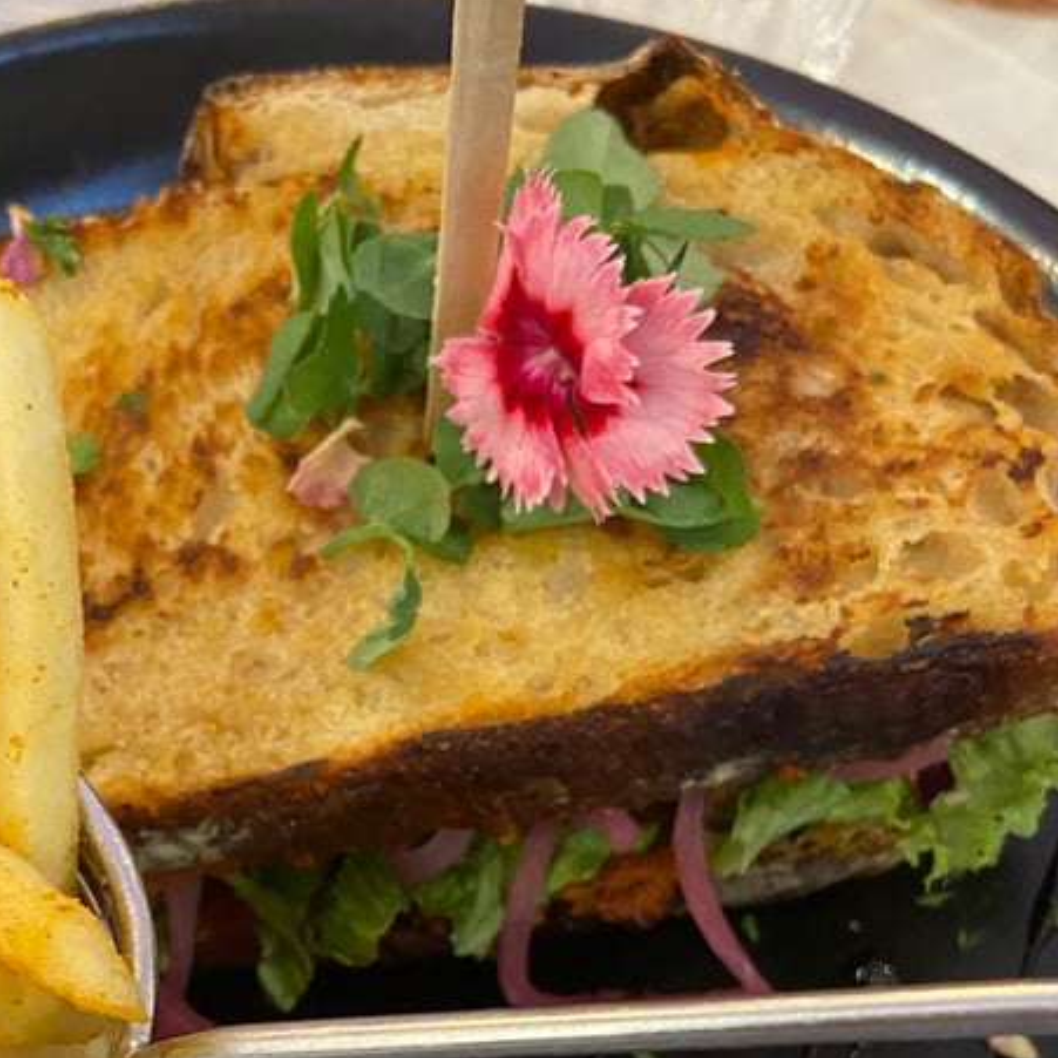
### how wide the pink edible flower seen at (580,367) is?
roughly 3.2 centimeters

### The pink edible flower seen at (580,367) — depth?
roughly 30.2 centimeters

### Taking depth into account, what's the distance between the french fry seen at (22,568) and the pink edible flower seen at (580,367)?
roughly 8.1 centimeters

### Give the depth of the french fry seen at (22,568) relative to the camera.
roughly 24.8 centimeters

